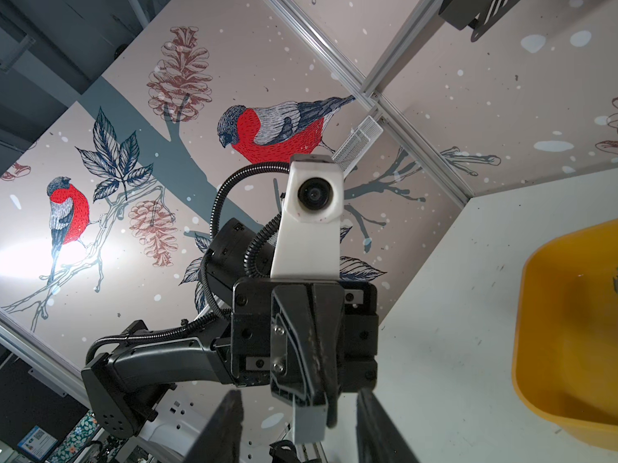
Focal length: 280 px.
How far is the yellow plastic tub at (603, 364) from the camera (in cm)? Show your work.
True size ≈ 24.3 cm
Edges: (604, 223), (604, 447)
Apparent size = 447 - 223 = 224 px
Distance from the camera = focal length · true size / apparent size = 280 · 24.3 / 224 = 30.4 cm
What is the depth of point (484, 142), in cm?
67.0
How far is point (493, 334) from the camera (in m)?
0.451
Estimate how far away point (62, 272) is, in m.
0.684
